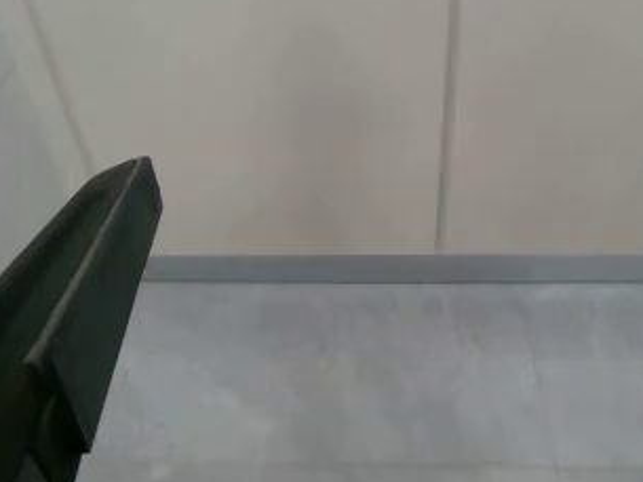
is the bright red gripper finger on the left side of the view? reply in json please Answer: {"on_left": true, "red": false, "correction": "the finger on the left is dark, close to black, not red"}
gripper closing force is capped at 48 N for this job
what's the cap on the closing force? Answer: 48 N
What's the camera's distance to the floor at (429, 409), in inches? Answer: about 32.3 inches
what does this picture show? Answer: a dark gripper finger pokes in from the left in front of a plain grey surface, with a grey strip and pale panels with seams behind it.
